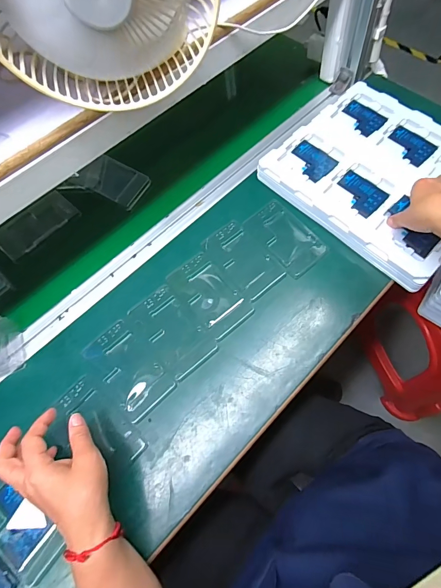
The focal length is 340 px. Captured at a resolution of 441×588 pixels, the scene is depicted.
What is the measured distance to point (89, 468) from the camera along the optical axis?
1.240 feet

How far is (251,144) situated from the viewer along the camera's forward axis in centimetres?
63.9

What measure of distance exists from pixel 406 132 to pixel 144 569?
71.8cm

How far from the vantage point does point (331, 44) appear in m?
0.594

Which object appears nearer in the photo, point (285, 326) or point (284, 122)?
point (285, 326)

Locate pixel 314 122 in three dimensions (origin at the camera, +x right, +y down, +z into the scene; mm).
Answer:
(170, -308, 586)

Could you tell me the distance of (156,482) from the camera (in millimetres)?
437

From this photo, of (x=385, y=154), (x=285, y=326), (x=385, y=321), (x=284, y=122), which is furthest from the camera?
(x=385, y=321)

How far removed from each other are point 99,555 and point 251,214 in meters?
0.460

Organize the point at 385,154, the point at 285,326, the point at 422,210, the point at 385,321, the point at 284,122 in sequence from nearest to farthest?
the point at 422,210 → the point at 285,326 → the point at 385,154 → the point at 284,122 → the point at 385,321

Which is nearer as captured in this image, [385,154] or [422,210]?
[422,210]

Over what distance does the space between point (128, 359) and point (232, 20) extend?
469 millimetres

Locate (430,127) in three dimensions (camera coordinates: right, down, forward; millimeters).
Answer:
(368, -292, 556)

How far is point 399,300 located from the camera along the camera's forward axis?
1.001m

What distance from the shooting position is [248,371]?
0.474 meters

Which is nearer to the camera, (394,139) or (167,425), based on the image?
(167,425)

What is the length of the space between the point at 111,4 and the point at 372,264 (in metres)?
0.436

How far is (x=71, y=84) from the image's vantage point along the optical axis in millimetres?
349

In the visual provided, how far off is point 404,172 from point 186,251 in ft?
1.228

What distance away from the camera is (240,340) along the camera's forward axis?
1.601ft

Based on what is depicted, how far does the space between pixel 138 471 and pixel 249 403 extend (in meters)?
0.157

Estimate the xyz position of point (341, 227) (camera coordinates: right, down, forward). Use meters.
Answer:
(0.186, -0.102, 0.505)

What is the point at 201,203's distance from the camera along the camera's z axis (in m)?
0.584
